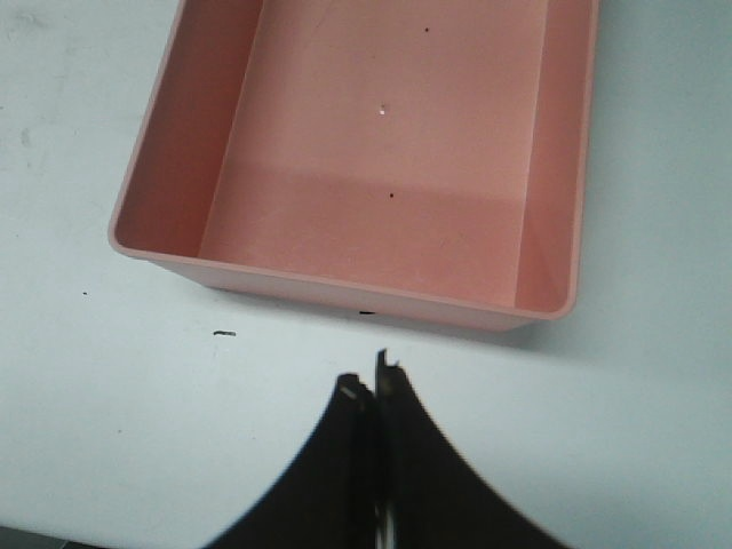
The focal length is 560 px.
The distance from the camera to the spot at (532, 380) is 361 mm.
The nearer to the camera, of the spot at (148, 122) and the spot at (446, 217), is the spot at (148, 122).
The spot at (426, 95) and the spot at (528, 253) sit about 144 mm from each other.
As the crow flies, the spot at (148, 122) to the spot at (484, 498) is 290 mm.
